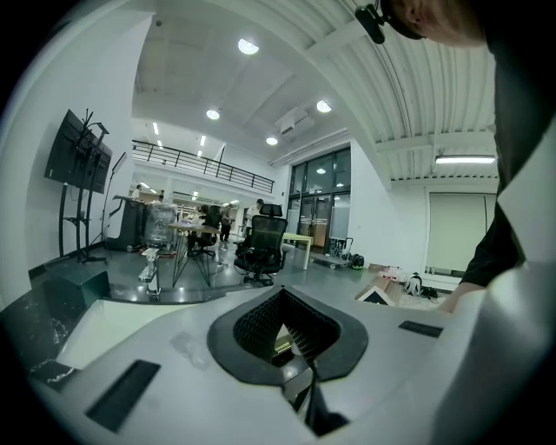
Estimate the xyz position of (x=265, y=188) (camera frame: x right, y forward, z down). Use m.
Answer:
(-0.772, 6.680, -1.745)

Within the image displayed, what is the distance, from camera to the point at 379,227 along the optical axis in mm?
3188

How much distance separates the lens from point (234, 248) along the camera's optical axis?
12.895 feet

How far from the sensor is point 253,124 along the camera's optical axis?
4.94 metres

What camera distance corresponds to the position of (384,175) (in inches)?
93.04

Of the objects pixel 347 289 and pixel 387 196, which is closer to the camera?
pixel 347 289

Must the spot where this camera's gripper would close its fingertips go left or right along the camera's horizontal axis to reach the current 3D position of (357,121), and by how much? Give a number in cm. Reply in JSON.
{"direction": "right", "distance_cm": 96.3}

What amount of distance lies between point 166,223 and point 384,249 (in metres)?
5.11

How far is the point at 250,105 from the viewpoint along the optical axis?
3916mm

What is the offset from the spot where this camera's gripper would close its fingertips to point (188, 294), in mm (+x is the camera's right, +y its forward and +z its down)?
(-376, 316, 240)

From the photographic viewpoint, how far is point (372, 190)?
11.171 feet

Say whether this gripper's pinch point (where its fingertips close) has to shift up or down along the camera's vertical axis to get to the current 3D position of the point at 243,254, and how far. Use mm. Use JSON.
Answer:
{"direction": "down", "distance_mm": 313}

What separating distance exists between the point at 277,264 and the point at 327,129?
5282 mm

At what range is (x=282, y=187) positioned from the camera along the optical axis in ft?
20.96

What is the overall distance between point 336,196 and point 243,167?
455.0cm

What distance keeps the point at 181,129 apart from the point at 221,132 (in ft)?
6.37

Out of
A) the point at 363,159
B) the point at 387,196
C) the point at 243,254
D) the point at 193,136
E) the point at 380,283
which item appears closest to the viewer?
the point at 243,254

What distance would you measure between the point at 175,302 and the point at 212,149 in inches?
309.50

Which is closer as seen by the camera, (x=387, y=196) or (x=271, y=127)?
(x=387, y=196)

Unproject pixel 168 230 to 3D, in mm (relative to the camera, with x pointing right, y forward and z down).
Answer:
(-2127, 2066, 176)

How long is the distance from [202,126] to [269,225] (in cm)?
588.0

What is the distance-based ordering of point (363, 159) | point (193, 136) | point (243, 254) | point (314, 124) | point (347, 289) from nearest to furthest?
point (243, 254) → point (347, 289) → point (363, 159) → point (314, 124) → point (193, 136)

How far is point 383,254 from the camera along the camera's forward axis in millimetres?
3006

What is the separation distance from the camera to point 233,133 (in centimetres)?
518.8

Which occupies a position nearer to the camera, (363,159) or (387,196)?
(387,196)

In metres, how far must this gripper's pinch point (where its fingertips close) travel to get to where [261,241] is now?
1.65

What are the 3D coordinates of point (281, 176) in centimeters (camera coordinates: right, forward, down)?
(4.2, 657.7, -236.8)
